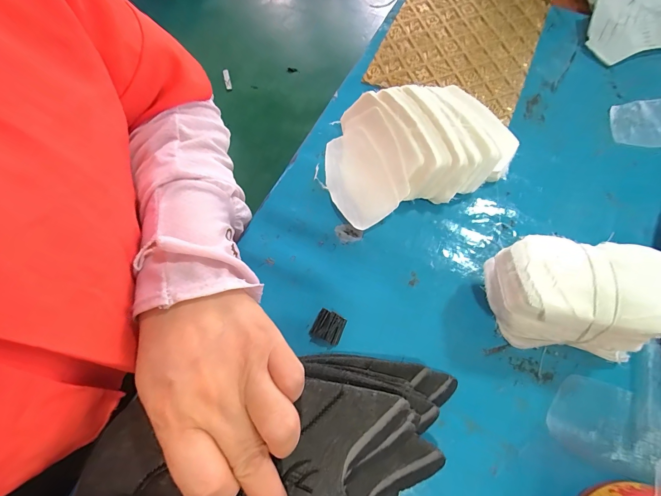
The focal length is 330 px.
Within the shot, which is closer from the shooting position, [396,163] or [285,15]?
[396,163]

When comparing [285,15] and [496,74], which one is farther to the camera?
[285,15]

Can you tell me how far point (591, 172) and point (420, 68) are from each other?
191 mm

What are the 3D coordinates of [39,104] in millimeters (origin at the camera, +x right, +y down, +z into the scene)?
(-136, -67, 155)

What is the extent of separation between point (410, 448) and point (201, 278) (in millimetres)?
168

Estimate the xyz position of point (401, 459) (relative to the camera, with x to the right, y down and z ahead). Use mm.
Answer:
(45, 133, 208)

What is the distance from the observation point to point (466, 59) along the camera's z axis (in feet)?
1.108

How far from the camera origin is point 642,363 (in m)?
0.235

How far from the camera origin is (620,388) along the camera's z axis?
0.232m

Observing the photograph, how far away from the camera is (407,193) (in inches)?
10.52

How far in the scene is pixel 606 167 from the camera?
30.6 centimetres

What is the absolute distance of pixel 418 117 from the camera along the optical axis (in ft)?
0.880

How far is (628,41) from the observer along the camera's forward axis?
1.080 feet

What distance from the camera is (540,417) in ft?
0.756

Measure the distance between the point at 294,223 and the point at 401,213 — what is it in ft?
0.311

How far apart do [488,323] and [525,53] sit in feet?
0.916

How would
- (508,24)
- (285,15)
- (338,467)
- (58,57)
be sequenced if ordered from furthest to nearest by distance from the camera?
(285,15) > (508,24) > (338,467) > (58,57)

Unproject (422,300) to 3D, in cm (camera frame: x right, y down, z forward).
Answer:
(7.2, 4.1, 26.1)

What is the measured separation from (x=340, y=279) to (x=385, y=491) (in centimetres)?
14.3

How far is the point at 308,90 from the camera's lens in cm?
124.3

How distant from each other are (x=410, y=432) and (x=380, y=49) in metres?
0.355

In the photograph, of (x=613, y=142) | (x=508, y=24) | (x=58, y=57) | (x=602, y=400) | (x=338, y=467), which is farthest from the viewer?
(x=508, y=24)

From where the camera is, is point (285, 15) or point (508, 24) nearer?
point (508, 24)
